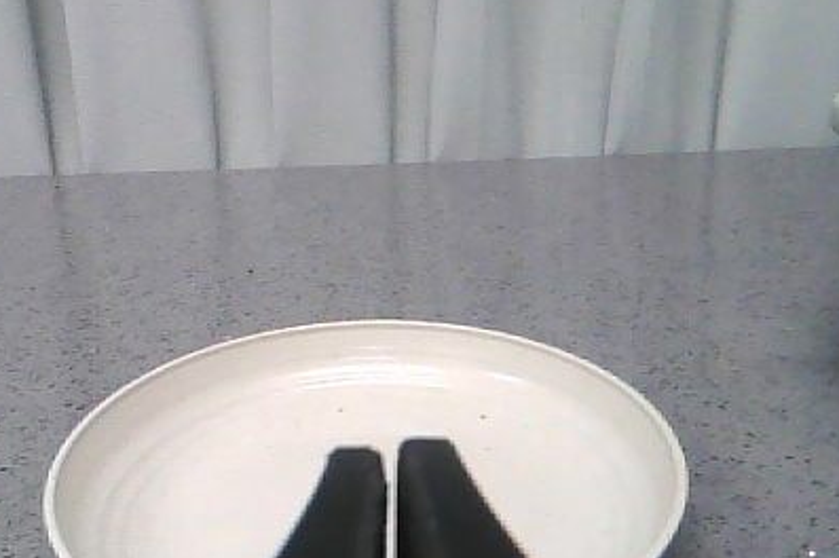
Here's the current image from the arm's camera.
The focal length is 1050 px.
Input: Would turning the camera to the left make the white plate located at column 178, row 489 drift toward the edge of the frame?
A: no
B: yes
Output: A
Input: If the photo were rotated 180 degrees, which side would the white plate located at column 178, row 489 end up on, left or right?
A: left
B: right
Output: B
